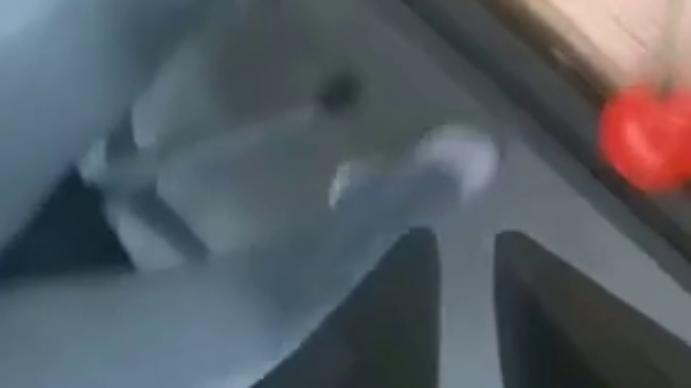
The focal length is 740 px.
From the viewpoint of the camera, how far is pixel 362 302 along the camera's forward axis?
0.249 feet

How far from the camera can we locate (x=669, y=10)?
6.81 inches

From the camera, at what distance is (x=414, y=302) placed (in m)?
0.07

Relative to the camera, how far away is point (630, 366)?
0.222 feet

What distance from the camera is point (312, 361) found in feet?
0.21

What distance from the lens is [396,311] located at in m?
0.07

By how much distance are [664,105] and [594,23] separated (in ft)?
0.09

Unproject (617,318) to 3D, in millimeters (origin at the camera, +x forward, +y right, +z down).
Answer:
(72, 27, 12)

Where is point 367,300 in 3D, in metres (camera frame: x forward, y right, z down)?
(0.076, 0.002, 0.011)

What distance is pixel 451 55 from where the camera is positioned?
0.20 metres

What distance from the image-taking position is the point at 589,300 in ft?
0.26

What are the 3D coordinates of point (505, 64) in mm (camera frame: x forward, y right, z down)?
(194, 43, -35)

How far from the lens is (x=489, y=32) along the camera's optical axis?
0.19 metres
